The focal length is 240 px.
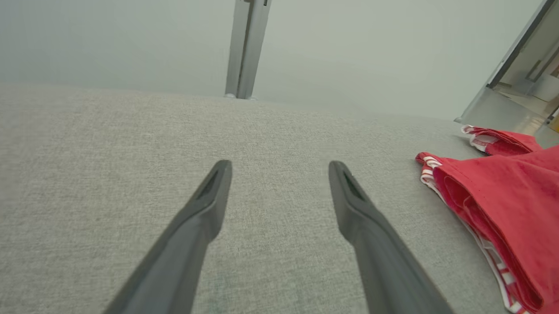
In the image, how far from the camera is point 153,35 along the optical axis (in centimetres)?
50.7

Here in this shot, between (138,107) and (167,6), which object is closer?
(138,107)

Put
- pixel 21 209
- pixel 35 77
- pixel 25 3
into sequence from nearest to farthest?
pixel 21 209
pixel 25 3
pixel 35 77

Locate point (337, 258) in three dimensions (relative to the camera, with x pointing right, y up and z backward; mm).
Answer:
(43, -73, -173)

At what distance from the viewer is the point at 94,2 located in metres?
0.437

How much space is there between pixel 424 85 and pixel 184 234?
101.1cm

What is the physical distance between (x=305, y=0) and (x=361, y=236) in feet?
2.068

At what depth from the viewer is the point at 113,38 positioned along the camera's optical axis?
0.485 metres

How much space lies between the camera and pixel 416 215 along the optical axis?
0.756 ft

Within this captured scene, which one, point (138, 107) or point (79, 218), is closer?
point (79, 218)

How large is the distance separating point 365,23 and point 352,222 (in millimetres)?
719

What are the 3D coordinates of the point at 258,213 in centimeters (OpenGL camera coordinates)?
(-1.6, -4.4, -18.6)

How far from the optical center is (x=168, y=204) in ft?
0.565

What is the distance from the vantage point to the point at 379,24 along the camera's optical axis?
2.168ft

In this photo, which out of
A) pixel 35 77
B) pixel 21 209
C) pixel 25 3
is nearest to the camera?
pixel 21 209

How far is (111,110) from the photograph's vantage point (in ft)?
0.821

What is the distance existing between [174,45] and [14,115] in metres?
0.390

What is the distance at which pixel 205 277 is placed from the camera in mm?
142

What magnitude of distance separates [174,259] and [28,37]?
649 millimetres

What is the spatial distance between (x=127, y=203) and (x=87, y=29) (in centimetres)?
50.3

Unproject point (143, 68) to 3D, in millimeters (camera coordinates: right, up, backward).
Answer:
(-315, 206, -543)

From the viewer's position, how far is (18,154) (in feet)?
0.569

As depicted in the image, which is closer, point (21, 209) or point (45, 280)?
point (45, 280)
